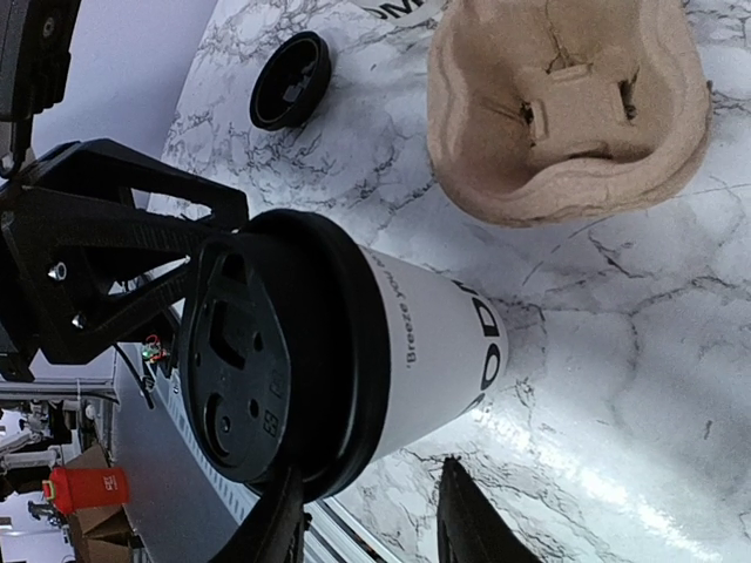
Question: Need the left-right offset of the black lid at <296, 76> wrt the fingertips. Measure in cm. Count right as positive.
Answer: -5.9

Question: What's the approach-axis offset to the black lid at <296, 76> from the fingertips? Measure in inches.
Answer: 11.6

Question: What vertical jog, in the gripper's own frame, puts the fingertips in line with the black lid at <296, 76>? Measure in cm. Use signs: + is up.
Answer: 10.5

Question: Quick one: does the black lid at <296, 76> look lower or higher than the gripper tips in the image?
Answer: higher

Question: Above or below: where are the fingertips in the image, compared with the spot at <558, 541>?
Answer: above

